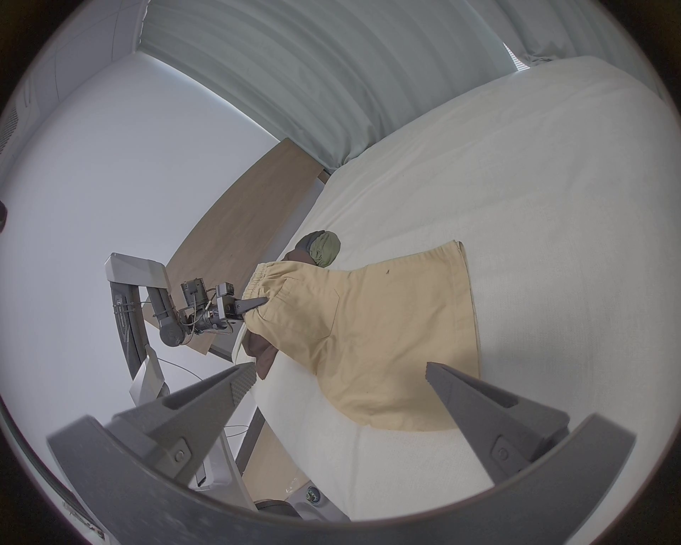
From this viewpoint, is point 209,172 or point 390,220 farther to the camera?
point 209,172

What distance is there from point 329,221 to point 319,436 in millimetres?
679

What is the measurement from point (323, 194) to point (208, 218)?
71.0 cm

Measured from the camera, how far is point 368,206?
22.00 inches

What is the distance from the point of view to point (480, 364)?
0.154m

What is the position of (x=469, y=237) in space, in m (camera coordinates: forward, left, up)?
(0.243, -0.198, 0.055)

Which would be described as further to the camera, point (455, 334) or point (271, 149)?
point (271, 149)

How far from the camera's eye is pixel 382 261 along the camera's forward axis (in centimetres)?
37.2

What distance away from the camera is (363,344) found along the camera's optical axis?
11.55 inches

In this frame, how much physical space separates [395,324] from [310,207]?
118.9 centimetres

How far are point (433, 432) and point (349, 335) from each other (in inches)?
8.12

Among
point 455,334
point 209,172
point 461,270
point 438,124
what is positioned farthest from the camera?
point 209,172

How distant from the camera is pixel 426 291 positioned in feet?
0.849

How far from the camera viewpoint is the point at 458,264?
0.230 meters

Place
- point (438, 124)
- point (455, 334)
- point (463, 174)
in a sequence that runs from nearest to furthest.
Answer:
point (455, 334)
point (463, 174)
point (438, 124)

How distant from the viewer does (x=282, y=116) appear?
105.3cm

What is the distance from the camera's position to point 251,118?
1076mm

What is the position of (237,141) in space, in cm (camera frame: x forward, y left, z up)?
(103.0, 72.7, 93.7)

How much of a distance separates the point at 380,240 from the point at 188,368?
1.083 metres

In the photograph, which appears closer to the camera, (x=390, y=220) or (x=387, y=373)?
(x=387, y=373)

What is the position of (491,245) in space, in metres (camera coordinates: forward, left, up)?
(0.209, -0.210, 0.038)

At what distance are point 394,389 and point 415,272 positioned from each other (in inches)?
7.07

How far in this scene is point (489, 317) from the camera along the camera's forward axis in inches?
6.76
